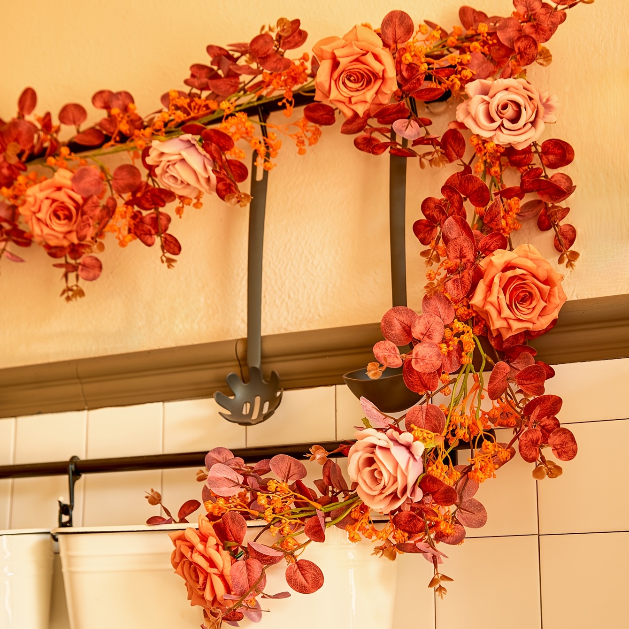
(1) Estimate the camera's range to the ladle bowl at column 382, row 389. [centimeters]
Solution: 107 cm
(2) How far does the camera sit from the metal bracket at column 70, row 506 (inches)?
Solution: 46 in
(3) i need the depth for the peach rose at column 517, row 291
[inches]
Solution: 40 in
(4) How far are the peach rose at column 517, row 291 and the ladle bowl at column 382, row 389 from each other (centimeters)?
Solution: 16 cm
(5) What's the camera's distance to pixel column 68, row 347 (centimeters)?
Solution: 130 cm
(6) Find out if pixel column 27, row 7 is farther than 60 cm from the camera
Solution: Yes
